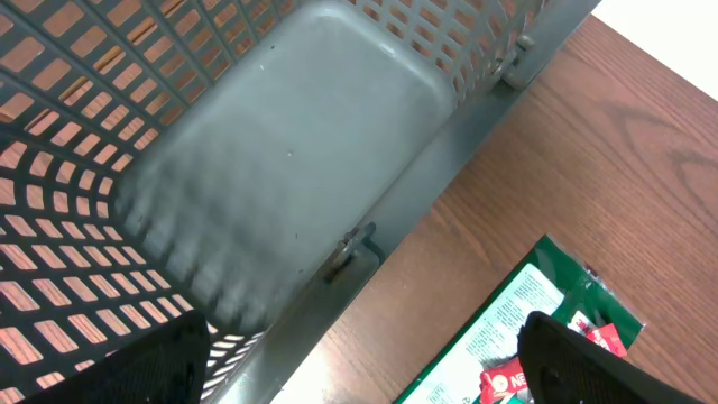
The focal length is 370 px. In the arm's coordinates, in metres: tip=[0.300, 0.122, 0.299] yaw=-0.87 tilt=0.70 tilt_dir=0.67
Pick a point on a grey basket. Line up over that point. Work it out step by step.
Grey basket: at (242, 226)
Spot straight below the gripper: (352, 301)
Offset right in the image ≈ -0.120 m
Offset up in the image ≈ 0.079 m
Image right, in the arm's axes = (cos(yaw), sin(yaw)) = (cos(-0.87), sin(-0.87)) = (0.645, -0.764)
Image up, in the arm's axes = (-sin(yaw), cos(yaw)) = (0.764, 0.645)
Move = offset right × image right + offset up × image up = -0.120 × (0.645, -0.764) + 0.079 × (0.764, 0.645) = (-0.017, 0.143) m
Goal = tip + move = (0.300, 0.122) + (-0.017, 0.143) = (0.283, 0.265) m
Distance to move = √((-0.017)² + 0.143²) = 0.144 m
Already lined up (within 0.02 m)? 0.144 ≥ 0.02, so no
